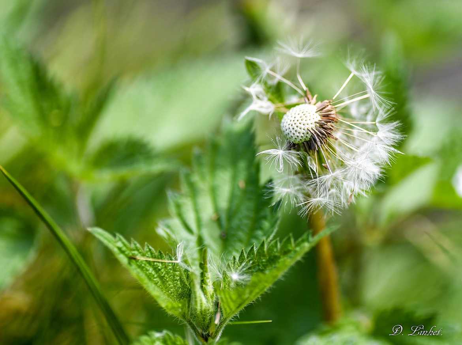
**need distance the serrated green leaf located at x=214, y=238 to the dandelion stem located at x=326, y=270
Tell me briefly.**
Just about 3.5 centimetres.

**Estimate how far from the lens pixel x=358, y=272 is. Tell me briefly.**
I'd say 21.0 centimetres.

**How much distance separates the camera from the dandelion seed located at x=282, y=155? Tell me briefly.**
Approximately 14.7 centimetres.

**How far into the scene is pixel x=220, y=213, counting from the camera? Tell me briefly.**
About 16.5 centimetres from the camera.

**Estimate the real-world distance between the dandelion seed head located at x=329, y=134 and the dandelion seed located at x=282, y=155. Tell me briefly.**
I'd say 1.1 centimetres.

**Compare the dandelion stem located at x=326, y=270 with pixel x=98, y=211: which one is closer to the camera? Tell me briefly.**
The nearer one is the dandelion stem located at x=326, y=270.

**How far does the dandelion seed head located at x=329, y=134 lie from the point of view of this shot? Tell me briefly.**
The depth is 14.4 centimetres.

